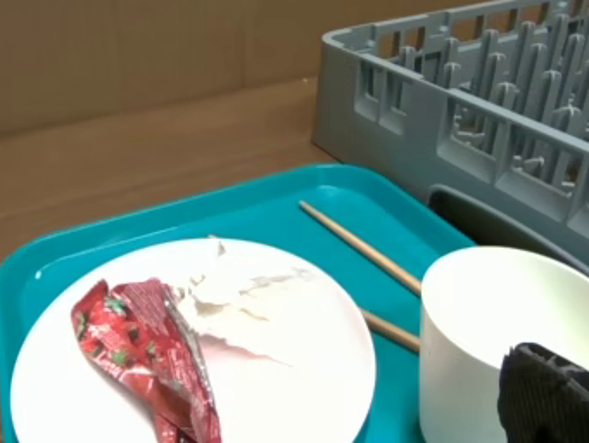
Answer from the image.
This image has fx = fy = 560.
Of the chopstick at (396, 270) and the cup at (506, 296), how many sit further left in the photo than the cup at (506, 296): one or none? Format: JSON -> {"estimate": "one"}
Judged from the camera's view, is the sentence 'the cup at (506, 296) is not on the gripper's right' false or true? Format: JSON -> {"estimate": "false"}
